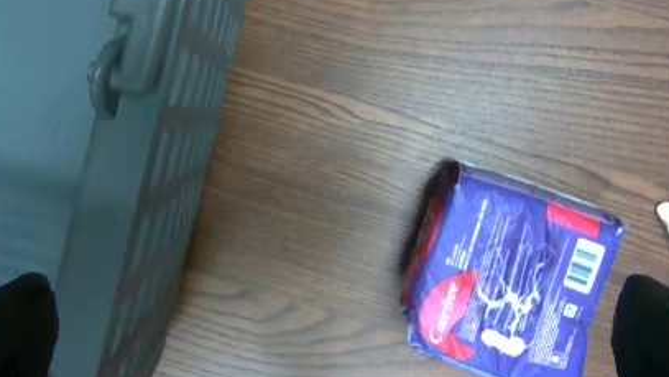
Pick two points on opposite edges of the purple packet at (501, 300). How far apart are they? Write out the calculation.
Physical span ≈ 12.9 cm
Opposite edges: (481, 375), (534, 186)
Span in pixels = √((534 - 481)² + (375 - 186)²) = 196 px
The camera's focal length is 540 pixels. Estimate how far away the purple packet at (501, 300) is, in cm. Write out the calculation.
Depth = focal length · physical span / span in pixels = 540 · 12.9 / 196 = 35.5 cm
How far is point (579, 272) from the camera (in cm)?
34.7
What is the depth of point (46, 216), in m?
0.41
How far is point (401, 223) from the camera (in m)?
0.41
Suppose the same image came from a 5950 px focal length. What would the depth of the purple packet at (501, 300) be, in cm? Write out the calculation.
Depth = focal length · physical span / span in pixels = 5950 · 12.9 / 196 = 391.6 cm
